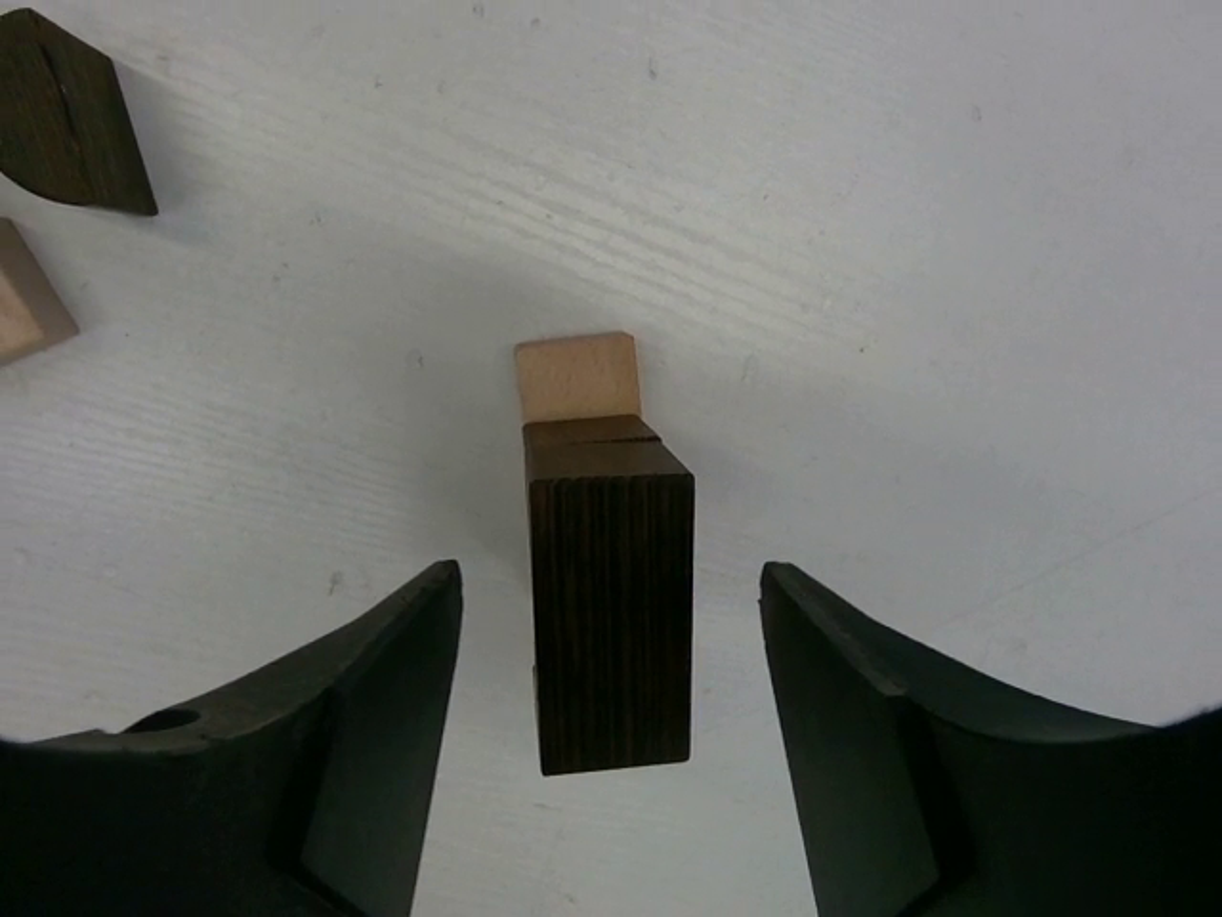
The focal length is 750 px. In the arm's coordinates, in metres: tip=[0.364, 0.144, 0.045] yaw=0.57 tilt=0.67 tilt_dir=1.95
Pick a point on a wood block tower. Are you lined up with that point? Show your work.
Wood block tower: at (608, 612)
Where the gripper would land if lowered straight down: (619, 560)
Gap right in the image ≈ -0.004 m
Gap up in the image ≈ -0.006 m
Image right, in the arm's axes = (cos(yaw), sin(yaw)) = (cos(0.57), sin(0.57)) = (0.842, 0.540)
Image up, in the arm's axes = (-sin(yaw), cos(yaw)) = (-0.540, 0.842)
Move = gap right × image right + gap up × image up = -0.004 × (0.842, 0.540) + (-0.006) × (-0.540, 0.842) = (0.000, -0.007) m
Target = tip + move = (0.364, 0.144) + (0.000, -0.007) = (0.364, 0.137) m
Length of the move = √(0.000² + (-0.007)²) = 0.007 m
Lined up (within 0.02 m)? 0.007 < 0.02, so yes
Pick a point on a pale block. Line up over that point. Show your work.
Pale block: at (579, 377)
Where the gripper would land if lowered straight down: (619, 560)
Gap right in the image ≈ -0.003 m
Gap up in the image ≈ 0.032 m
Image right, in the arm's axes = (cos(yaw), sin(yaw)) = (cos(0.57), sin(0.57)) = (0.842, 0.540)
Image up, in the arm's axes = (-sin(yaw), cos(yaw)) = (-0.540, 0.842)
Move = gap right × image right + gap up × image up = -0.003 × (0.842, 0.540) + 0.032 × (-0.540, 0.842) = (-0.020, 0.025) m
Target = tip + move = (0.364, 0.144) + (-0.020, 0.025) = (0.344, 0.169) m
Length of the move = √((-0.020)² + 0.025²) = 0.032 m
Already lined up (within 0.02 m)? 0.032 ≥ 0.02, so no
